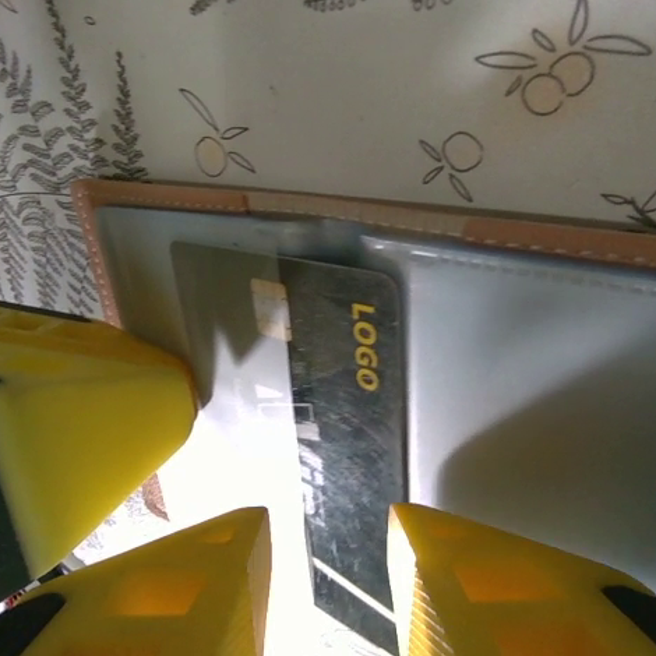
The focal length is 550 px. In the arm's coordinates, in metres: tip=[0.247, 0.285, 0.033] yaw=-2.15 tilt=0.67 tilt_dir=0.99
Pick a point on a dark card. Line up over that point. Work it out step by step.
Dark card: at (341, 381)
Where the gripper would land: (389, 471)
Offset right in the picture ≈ -0.011 m
Offset up in the picture ≈ 0.018 m
Picture right, in the arm's axes = (cos(yaw), sin(yaw)) = (cos(-2.15), sin(-2.15)) = (-0.547, -0.837)
Picture up, in the arm's axes = (-sin(yaw), cos(yaw)) = (0.837, -0.547)
Move = offset right * picture right + offset up * picture up = -0.011 * (-0.547, -0.837) + 0.018 * (0.837, -0.547) = (0.021, -0.001) m
Goal = tip + move = (0.247, 0.285) + (0.021, -0.001) = (0.268, 0.284) m
Distance to move = sqrt(0.021^2 + (-0.001)^2) = 0.021 m
Lined up already (within 0.02 m)? 0.021 >= 0.02, so no
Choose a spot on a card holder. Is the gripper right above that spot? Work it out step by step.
Card holder: at (571, 239)
Where the gripper would land: (389, 471)
Offset right in the picture ≈ 0.025 m
Offset up in the picture ≈ 0.051 m
Picture right, in the arm's axes = (cos(yaw), sin(yaw)) = (cos(-2.15), sin(-2.15)) = (-0.547, -0.837)
Picture up, in the arm's axes = (-sin(yaw), cos(yaw)) = (0.837, -0.547)
Move = offset right * picture right + offset up * picture up = 0.025 * (-0.547, -0.837) + 0.051 * (0.837, -0.547) = (0.029, -0.049) m
Goal = tip + move = (0.247, 0.285) + (0.029, -0.049) = (0.276, 0.236) m
Distance to move = sqrt(0.029^2 + (-0.049)^2) = 0.057 m
Lined up (within 0.02 m)? 0.057 >= 0.02, so no
